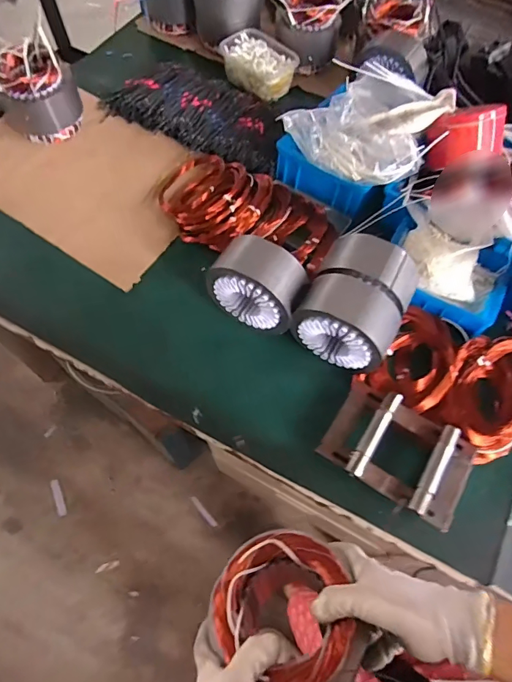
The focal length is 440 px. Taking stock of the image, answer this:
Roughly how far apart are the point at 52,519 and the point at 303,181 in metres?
1.229

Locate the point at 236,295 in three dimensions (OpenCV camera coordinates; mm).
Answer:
(-32, -72, 693)

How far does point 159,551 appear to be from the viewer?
4.302ft

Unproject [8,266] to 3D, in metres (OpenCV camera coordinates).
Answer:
(-0.426, -0.129, 0.753)

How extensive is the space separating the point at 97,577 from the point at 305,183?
1212 millimetres

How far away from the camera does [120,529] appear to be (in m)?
1.342

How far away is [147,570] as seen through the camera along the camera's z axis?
1.293 meters

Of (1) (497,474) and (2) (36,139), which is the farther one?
(2) (36,139)

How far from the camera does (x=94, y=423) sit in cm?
147.0

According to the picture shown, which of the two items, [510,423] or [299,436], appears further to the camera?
[299,436]

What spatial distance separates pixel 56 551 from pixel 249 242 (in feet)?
3.868

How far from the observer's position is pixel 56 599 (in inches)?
49.82

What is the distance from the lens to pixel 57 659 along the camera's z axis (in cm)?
121.4

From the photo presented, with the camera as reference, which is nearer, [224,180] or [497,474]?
[497,474]

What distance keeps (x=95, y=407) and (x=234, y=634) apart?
4.016 ft

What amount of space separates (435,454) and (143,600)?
1054 millimetres

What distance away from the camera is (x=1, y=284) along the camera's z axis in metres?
0.744

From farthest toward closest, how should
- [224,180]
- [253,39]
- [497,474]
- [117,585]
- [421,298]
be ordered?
1. [117,585]
2. [253,39]
3. [224,180]
4. [421,298]
5. [497,474]

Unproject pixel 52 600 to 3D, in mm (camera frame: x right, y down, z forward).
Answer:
(-588, 749, 1264)

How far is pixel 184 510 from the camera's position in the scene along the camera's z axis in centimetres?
136.4

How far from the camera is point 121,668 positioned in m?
1.204

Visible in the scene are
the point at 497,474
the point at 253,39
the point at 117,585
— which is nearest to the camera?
the point at 497,474

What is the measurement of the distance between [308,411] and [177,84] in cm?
78.7
